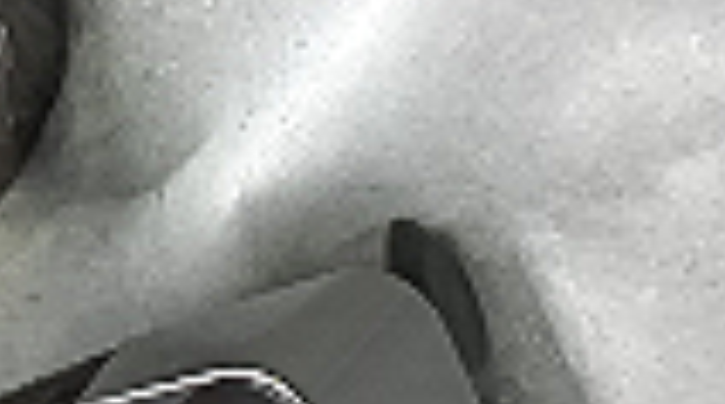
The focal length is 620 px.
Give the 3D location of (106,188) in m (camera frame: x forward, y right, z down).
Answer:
(0.651, -0.276, -0.015)

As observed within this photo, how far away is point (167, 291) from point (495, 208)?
1.144 feet

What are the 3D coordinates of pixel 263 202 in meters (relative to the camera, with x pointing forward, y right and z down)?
(0.574, -0.093, 0.000)

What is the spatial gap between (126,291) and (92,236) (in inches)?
2.90

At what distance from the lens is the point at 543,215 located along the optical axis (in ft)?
1.552

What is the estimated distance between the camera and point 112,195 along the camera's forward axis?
0.649 meters

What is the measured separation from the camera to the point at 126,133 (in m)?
0.630

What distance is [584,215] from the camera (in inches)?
18.17

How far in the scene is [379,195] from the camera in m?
0.526

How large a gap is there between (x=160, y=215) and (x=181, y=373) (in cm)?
36.0

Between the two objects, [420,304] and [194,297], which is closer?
[420,304]

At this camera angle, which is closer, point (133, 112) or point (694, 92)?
point (694, 92)

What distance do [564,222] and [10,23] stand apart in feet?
1.698

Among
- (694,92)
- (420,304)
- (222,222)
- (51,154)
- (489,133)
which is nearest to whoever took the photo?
(420,304)

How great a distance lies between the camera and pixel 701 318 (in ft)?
1.439

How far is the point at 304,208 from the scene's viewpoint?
21.93 inches

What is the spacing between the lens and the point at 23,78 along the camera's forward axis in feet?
1.911

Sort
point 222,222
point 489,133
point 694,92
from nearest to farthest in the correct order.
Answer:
point 694,92, point 489,133, point 222,222

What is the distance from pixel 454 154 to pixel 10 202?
542 mm

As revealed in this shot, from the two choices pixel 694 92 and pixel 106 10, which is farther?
pixel 106 10

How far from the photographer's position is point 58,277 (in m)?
0.699

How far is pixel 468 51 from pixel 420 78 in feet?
0.142

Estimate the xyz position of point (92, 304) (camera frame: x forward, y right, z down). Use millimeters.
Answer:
(680, -302, 115)
